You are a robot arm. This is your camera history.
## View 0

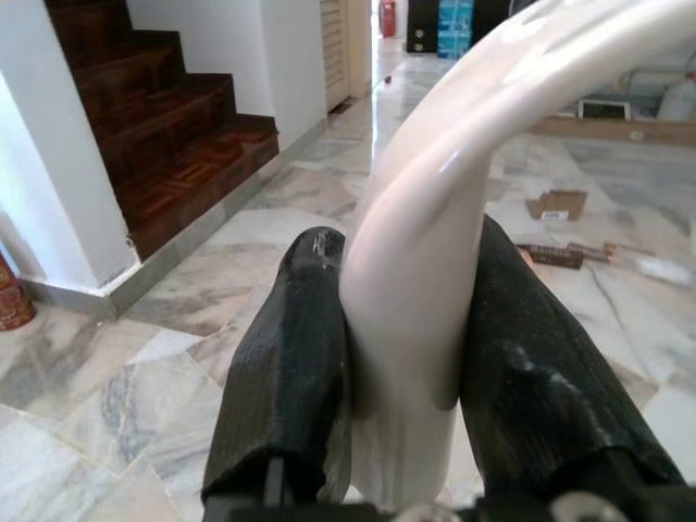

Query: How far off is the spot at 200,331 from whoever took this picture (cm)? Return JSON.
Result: {"answer_cm": 113.0}
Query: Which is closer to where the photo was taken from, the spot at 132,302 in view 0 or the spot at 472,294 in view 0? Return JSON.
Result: {"answer": "spot at 472,294 in view 0"}
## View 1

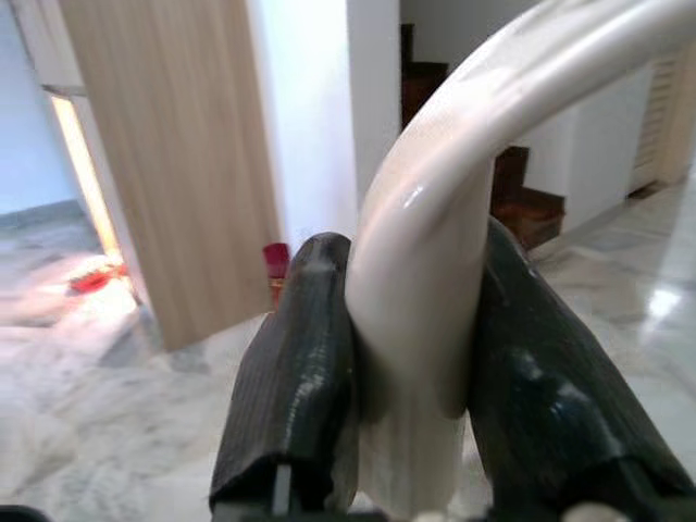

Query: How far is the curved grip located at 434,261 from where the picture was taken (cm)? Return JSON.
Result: {"answer_cm": 5.7}
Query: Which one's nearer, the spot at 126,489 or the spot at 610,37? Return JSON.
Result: {"answer": "spot at 610,37"}
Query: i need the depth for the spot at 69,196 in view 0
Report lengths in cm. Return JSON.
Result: {"answer_cm": 100.5}
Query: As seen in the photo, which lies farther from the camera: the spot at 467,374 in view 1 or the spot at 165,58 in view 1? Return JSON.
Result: {"answer": "spot at 165,58 in view 1"}
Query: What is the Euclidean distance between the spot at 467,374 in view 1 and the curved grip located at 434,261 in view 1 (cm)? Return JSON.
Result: {"answer_cm": 2.3}
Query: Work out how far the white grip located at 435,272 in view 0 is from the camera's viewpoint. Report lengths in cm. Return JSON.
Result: {"answer_cm": 5.8}
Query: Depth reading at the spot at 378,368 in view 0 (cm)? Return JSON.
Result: {"answer_cm": 6.8}
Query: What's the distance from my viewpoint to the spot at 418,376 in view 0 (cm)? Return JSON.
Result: {"answer_cm": 6.9}
